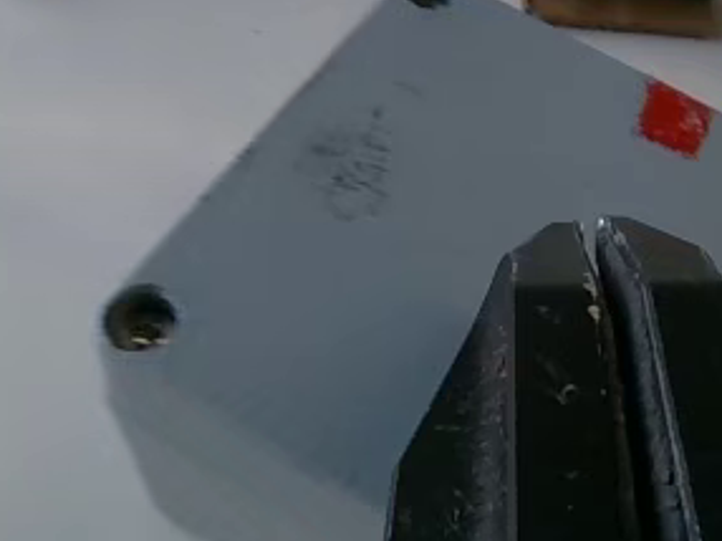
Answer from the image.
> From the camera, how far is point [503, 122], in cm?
about 12.8 cm
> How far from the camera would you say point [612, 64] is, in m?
about 0.135 m
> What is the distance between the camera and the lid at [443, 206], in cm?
about 12.1 cm
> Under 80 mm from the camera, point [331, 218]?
nope
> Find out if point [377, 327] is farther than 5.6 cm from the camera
yep
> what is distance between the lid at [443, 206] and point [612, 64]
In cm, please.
about 3.6 cm
